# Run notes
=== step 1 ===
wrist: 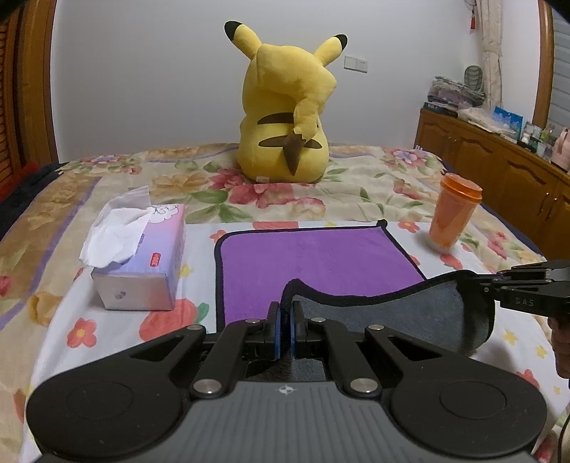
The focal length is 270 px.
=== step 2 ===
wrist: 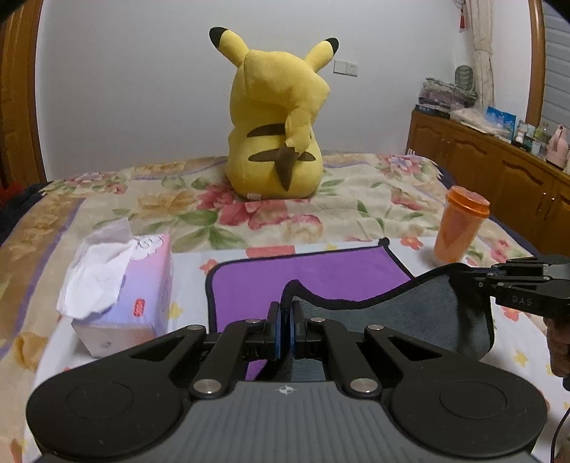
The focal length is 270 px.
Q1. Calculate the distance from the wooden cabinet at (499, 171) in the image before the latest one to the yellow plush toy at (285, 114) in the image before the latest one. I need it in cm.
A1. 127.7 cm.

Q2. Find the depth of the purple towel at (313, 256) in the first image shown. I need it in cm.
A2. 37.5 cm.

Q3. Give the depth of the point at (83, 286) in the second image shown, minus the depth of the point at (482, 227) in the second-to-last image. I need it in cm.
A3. -39.1 cm.

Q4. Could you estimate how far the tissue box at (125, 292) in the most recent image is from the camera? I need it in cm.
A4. 22.0 cm.

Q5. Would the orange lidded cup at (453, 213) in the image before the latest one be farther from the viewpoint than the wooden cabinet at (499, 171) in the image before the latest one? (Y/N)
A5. N.

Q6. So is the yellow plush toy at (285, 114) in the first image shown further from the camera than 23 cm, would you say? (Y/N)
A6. Y.

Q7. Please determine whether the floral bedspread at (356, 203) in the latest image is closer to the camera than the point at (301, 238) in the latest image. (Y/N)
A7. N.

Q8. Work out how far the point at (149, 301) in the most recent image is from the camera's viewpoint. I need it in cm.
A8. 22.3 cm.

